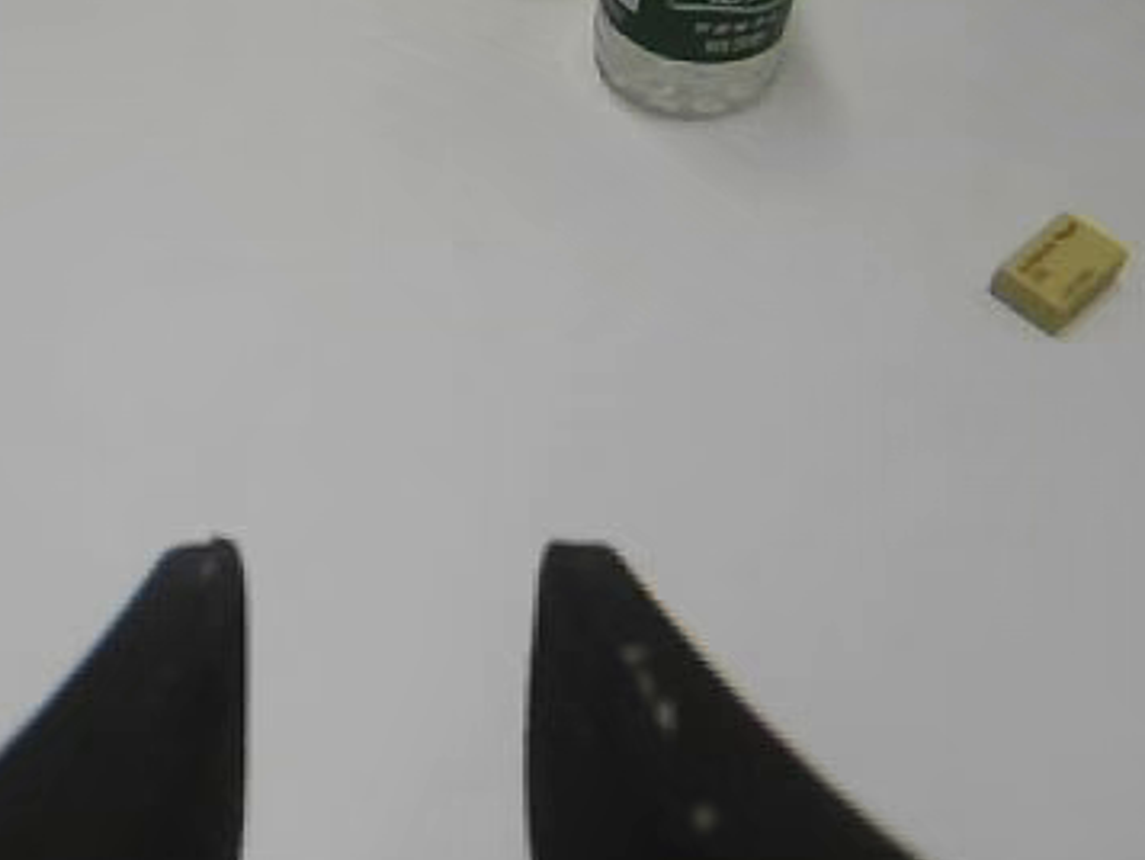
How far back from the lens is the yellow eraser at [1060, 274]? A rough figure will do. About 43 centimeters
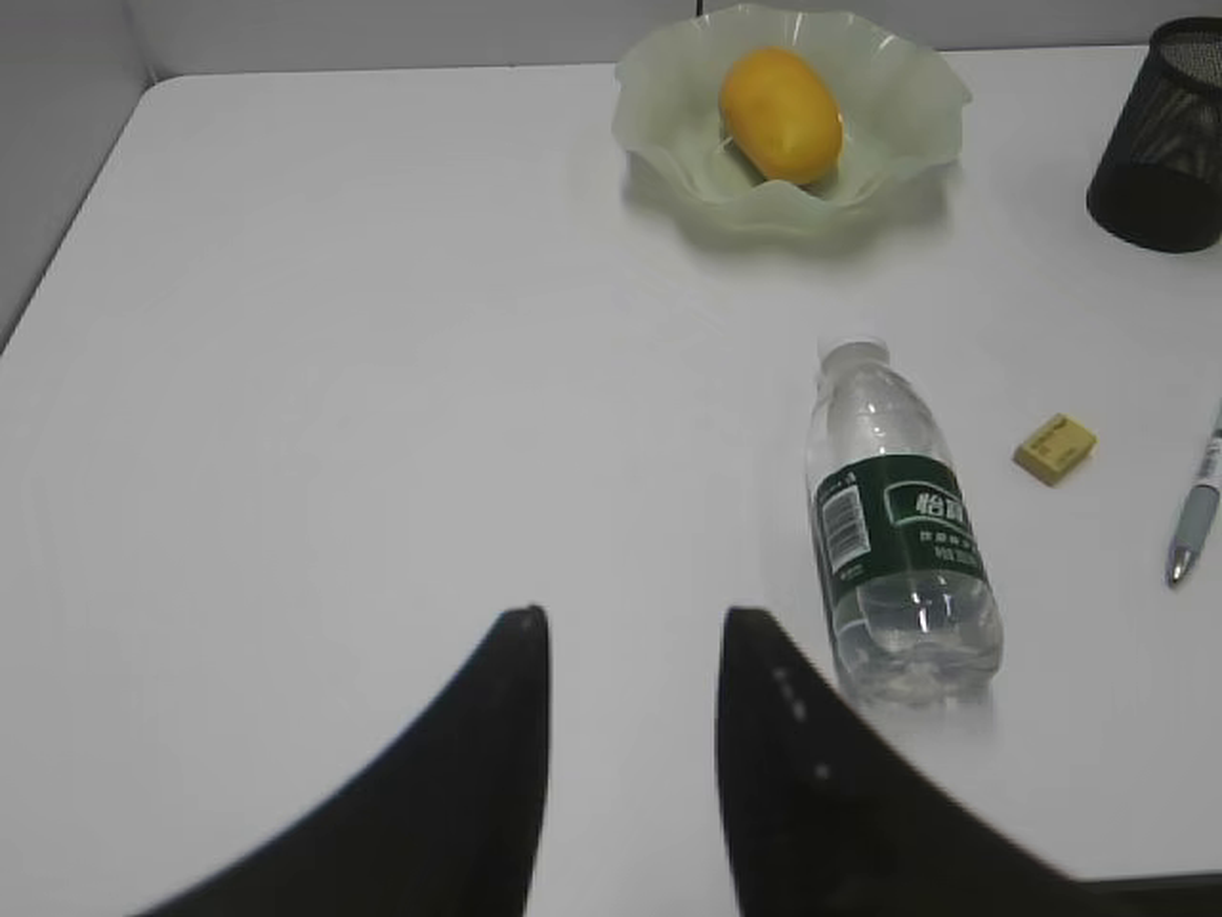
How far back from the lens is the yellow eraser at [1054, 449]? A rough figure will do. About 44 centimeters
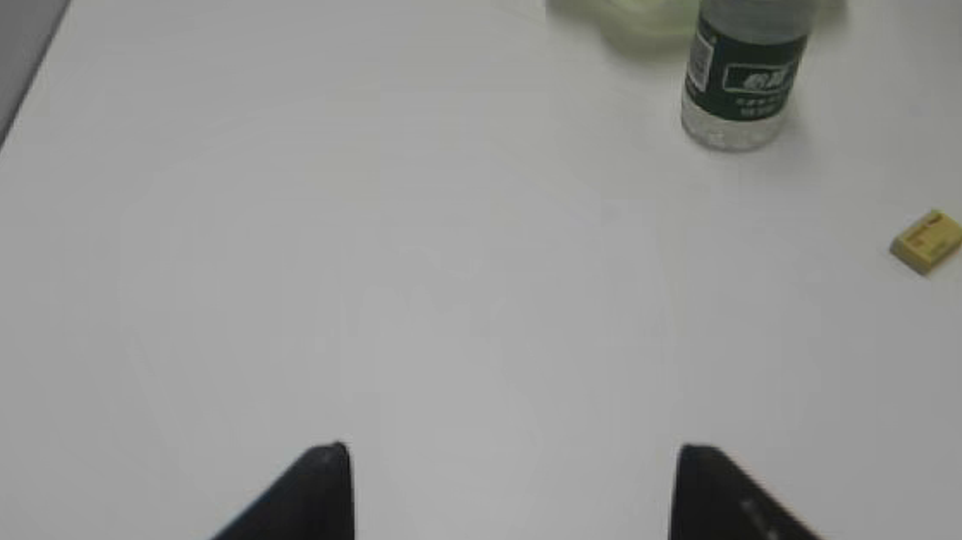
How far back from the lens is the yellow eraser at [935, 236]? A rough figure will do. About 44 centimeters
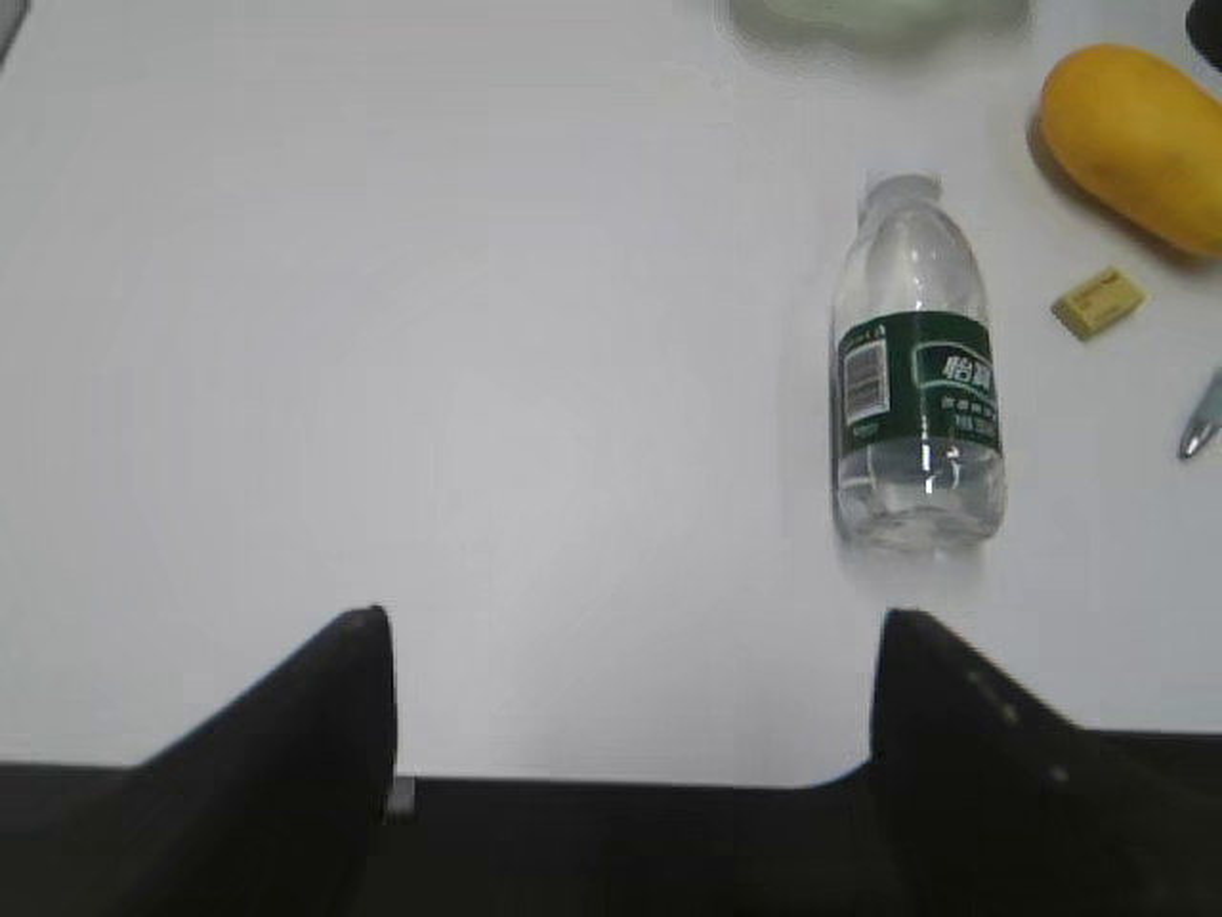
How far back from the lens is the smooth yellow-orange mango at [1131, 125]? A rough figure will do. About 42 centimeters
